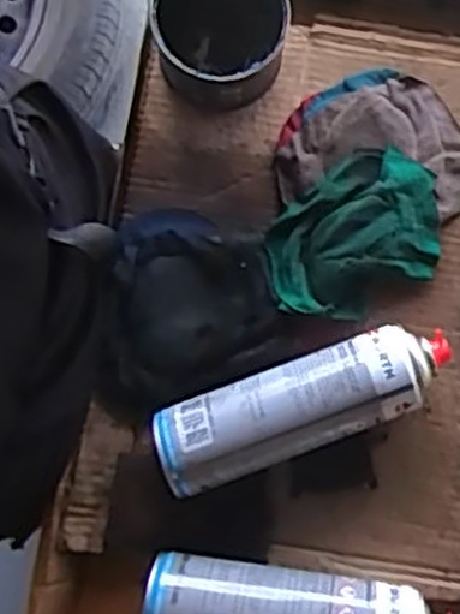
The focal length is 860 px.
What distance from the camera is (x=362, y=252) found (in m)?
0.67

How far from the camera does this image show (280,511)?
2.295 feet

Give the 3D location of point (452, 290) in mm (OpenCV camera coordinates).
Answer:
(180, -13, 690)

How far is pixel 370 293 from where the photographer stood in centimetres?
68.6

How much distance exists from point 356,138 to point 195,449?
10.68 inches

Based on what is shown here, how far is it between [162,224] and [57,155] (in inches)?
5.03

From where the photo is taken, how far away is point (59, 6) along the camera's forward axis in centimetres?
141.4

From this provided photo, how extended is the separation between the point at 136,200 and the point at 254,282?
0.398 ft

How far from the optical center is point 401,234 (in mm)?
671

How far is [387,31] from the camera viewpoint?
27.64 inches

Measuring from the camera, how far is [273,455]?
2.141 ft

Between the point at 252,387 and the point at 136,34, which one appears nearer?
the point at 252,387

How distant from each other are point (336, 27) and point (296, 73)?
5.4 centimetres

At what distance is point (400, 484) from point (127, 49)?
104.9 cm

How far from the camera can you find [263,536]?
695 mm

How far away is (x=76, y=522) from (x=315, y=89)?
1.262 feet

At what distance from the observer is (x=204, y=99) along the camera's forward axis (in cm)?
70.8

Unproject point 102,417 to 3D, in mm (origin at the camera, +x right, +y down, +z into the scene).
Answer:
(-94, 81, 690)

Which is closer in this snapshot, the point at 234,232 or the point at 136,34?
the point at 234,232

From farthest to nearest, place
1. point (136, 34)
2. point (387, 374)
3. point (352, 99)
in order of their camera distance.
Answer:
point (136, 34), point (352, 99), point (387, 374)

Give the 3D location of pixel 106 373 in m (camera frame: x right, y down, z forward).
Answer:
(-0.091, 0.048, 0.683)

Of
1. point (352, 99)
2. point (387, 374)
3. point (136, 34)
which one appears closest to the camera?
point (387, 374)

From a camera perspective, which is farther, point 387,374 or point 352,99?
point 352,99
